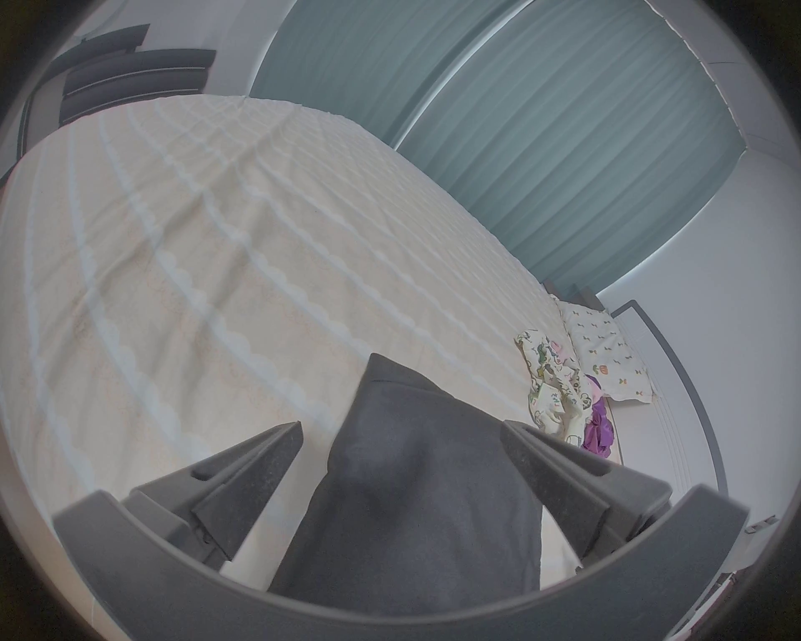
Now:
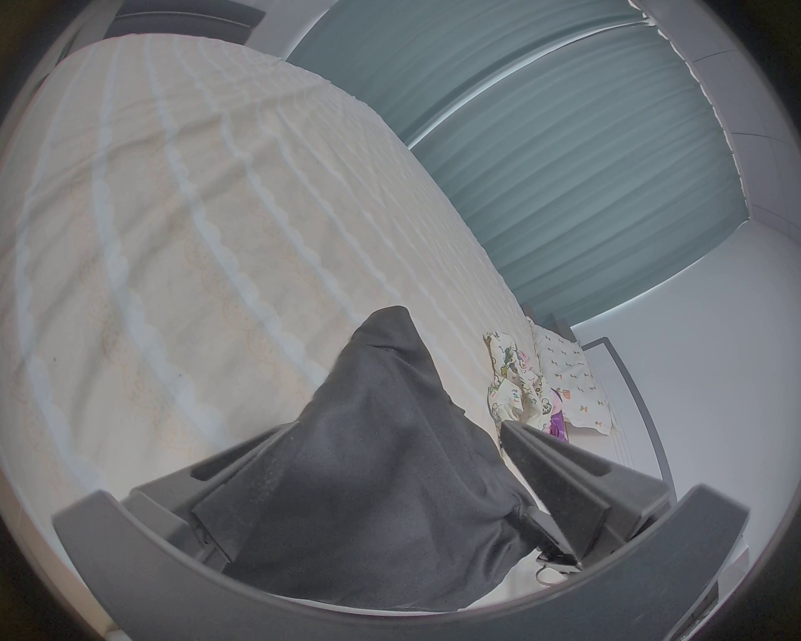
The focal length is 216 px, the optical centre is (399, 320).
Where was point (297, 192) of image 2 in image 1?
[306, 258]
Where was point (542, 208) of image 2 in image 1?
[545, 179]
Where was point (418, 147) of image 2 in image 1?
[405, 144]
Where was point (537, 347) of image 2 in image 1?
[567, 325]
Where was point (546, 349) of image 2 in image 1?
[576, 325]
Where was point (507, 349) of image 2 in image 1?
[540, 347]
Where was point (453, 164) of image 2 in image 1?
[444, 155]
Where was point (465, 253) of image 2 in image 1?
[479, 250]
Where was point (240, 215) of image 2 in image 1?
[259, 311]
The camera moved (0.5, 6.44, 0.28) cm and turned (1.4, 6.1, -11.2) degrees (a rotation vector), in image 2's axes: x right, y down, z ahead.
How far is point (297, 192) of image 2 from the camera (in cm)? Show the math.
Match in image 1: (306, 258)
Lens distortion: too large to triangulate
Depth ≈ 22.0 cm
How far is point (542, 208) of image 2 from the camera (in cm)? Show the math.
Match in image 1: (545, 179)
Lens distortion: too large to triangulate
Depth ≈ 115.2 cm
